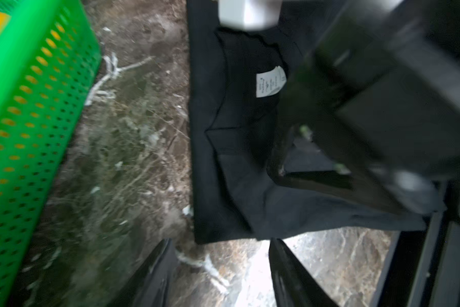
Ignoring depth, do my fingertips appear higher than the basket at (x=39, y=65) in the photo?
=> no
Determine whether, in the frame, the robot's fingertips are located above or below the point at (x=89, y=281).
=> above
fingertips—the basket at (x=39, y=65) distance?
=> 17.3 cm
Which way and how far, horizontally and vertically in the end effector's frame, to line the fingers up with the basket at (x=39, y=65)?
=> left by 13.3 cm / up by 8.3 cm
